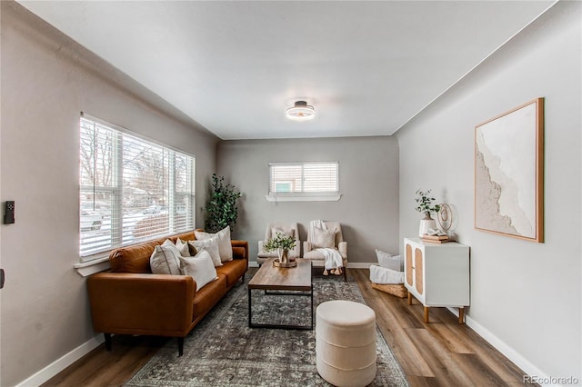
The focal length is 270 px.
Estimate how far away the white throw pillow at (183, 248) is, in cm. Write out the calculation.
Endpoints: (179, 237), (183, 256)
True size ≈ 22.0 cm
Apparent size = √((183 − 179)² + (256 − 237)²) = 19 px
Depth = focal length × true size / apparent size = 270 × 22.0 / 19 = 312.6 cm
